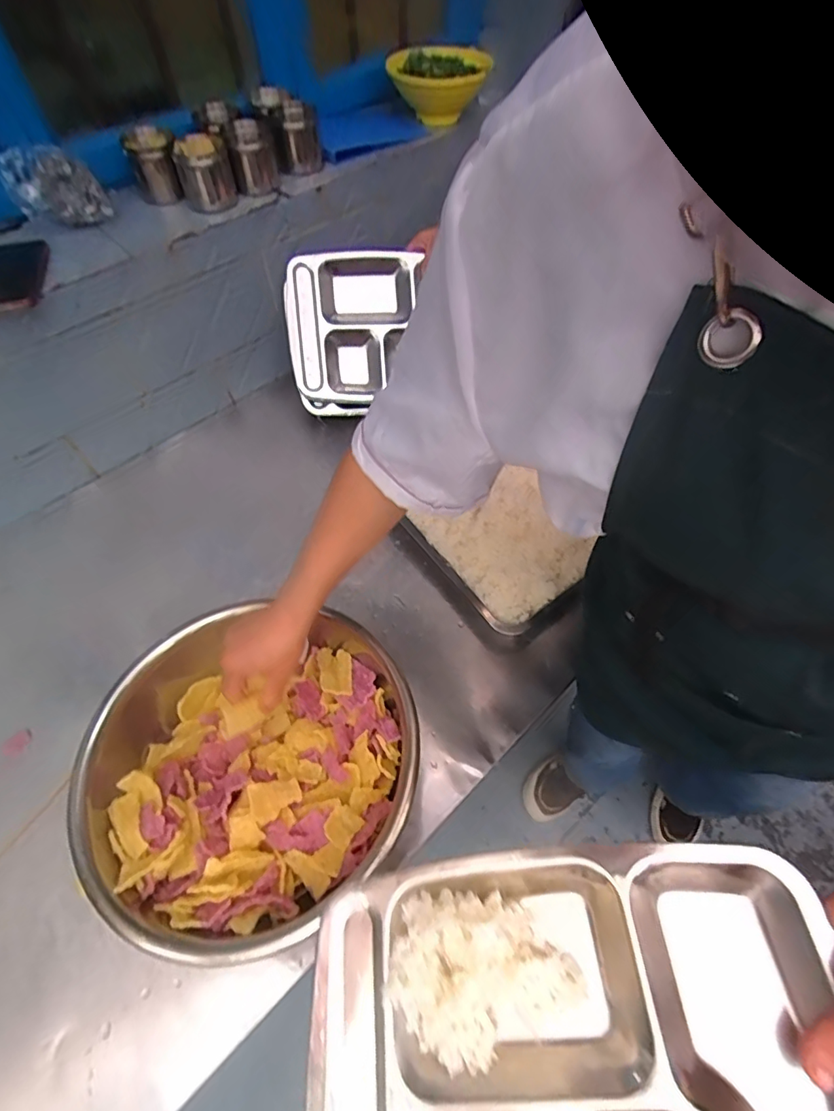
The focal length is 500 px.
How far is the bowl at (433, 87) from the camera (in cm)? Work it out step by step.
Edge pixels: (385, 64), (493, 64)
Actual span ~ 20.2 cm
Span in the image = 493 - 385 = 108 px
Depth = focal length * actual span / span in the image = 500 * 20.2 / 108 = 93.5 cm
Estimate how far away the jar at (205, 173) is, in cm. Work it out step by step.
Edge pixels: (193, 133), (216, 213)
Actual span ~ 12.5 cm
Span in the image = sqrt((216 - 193)**2 + (213 - 133)**2) = 83 px
Depth = focal length * actual span / span in the image = 500 * 12.5 / 83 = 75.3 cm
